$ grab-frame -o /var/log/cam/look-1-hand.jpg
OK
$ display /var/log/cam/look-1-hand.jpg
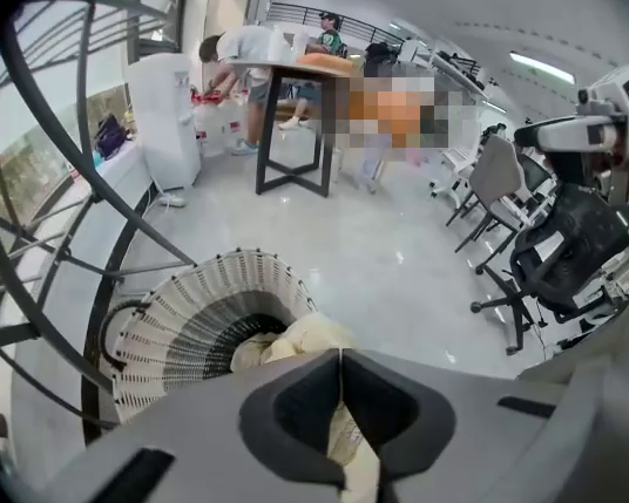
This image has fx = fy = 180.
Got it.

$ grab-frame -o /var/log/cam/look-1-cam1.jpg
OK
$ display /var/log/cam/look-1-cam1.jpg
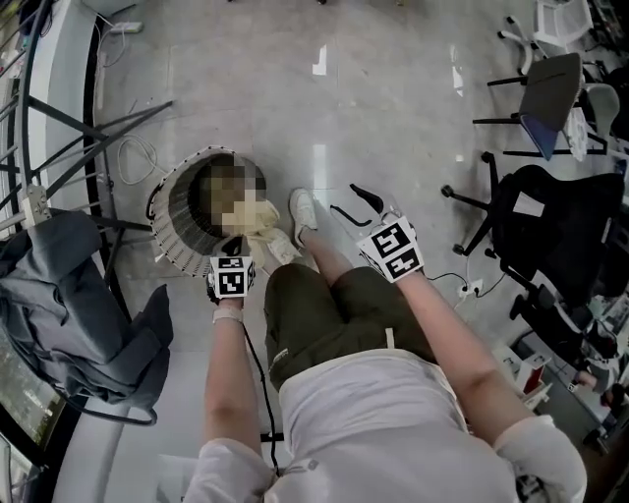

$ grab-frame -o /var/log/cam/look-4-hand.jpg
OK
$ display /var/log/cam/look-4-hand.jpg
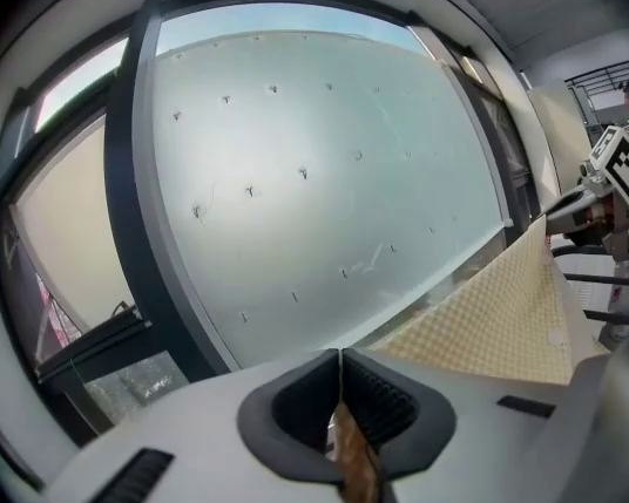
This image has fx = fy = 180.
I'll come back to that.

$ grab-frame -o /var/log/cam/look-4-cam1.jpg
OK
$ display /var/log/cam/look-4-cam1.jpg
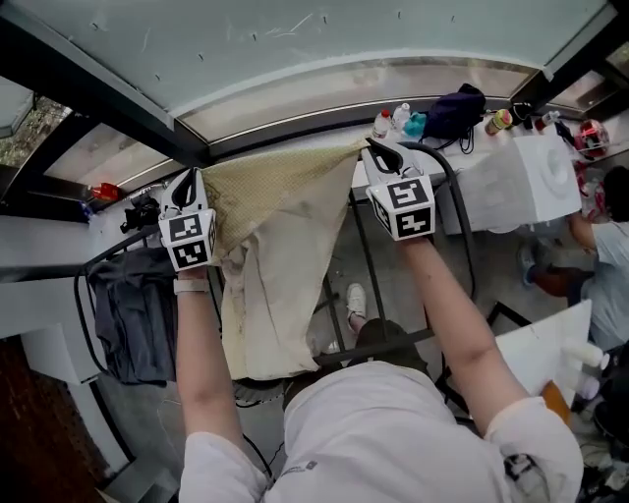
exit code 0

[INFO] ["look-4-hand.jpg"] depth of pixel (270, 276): 46.9 cm
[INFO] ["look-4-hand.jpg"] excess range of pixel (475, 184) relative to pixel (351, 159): 16.8 cm
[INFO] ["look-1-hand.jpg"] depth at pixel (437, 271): 92.3 cm
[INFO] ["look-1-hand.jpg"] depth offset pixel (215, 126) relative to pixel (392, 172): -48.9 cm
